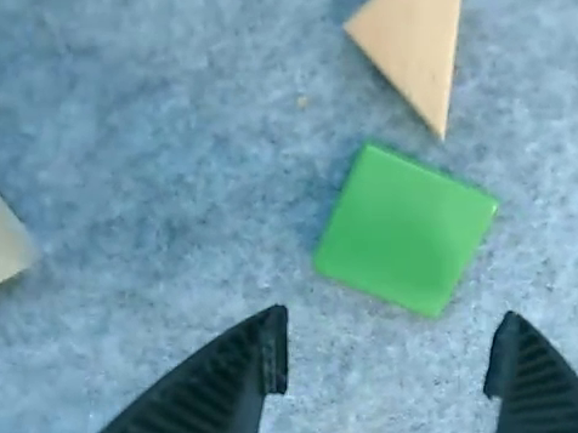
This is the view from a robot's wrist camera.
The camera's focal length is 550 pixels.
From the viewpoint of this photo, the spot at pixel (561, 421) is 85 mm away.
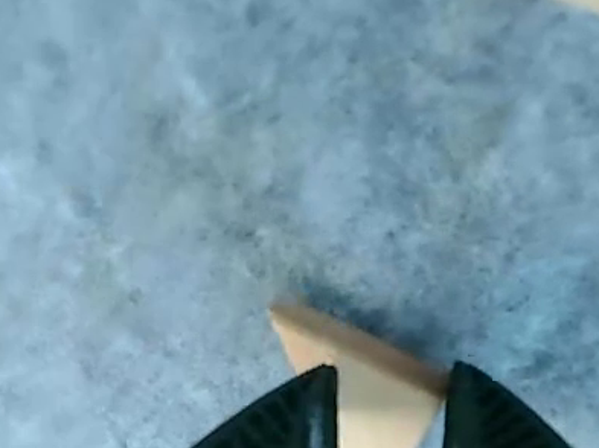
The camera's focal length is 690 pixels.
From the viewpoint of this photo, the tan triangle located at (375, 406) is 120 mm away.
